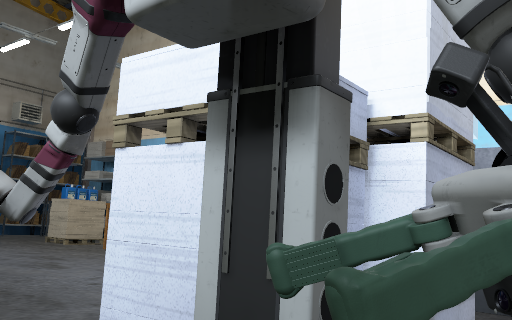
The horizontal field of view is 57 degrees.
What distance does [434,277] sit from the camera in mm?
165

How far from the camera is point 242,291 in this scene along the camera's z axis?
0.661m

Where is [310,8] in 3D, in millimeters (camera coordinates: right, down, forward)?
(68, -188, 588)

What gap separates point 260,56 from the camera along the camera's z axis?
701 mm

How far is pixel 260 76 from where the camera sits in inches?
27.39

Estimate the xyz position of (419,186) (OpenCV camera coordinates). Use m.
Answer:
(0.690, 0.112, 2.001)

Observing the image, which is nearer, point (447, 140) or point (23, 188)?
point (23, 188)

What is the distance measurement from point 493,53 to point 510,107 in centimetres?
803.9

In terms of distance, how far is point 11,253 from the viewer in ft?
23.844

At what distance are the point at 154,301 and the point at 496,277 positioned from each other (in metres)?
1.543

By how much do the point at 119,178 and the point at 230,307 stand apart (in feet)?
4.065

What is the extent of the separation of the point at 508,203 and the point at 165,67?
1.605 meters

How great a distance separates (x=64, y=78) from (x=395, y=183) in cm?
156.8

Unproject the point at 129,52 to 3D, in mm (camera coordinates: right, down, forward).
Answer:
(-3672, -3120, 13766)

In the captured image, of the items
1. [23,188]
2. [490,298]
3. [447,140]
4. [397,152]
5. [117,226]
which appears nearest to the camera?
[490,298]

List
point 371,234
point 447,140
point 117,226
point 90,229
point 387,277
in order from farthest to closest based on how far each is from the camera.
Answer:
point 90,229 → point 447,140 → point 117,226 → point 371,234 → point 387,277

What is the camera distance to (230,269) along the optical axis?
0.679 meters

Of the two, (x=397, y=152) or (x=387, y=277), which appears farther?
(x=397, y=152)

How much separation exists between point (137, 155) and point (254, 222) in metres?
1.180

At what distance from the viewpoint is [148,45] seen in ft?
43.558

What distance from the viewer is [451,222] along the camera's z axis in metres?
0.267

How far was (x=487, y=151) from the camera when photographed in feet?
17.111
